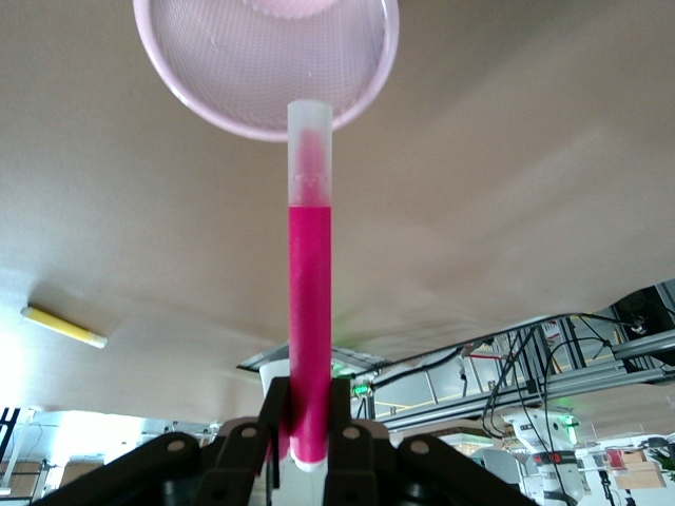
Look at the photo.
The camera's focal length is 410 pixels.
Question: If this photo is mirrored horizontally, which side of the yellow pen @ column 63, row 327 will the magenta pen @ column 310, row 316 be on, right or left?
Answer: Left.

Question: To start with the leftmost of the two items in the image, which should the arm pick up, the magenta pen @ column 310, row 316 or the yellow pen @ column 63, row 327?
Answer: The yellow pen.

Question: A laser rangefinder at the camera fires one pulse that strikes both the yellow pen @ column 63, row 327 and the magenta pen @ column 310, row 316. Does the reflection off the yellow pen @ column 63, row 327 come back later?
Answer: Yes.

Question: With only the camera's flash as light, would the magenta pen @ column 310, row 316 receive less flash light than the yellow pen @ column 63, row 327?
Answer: No.

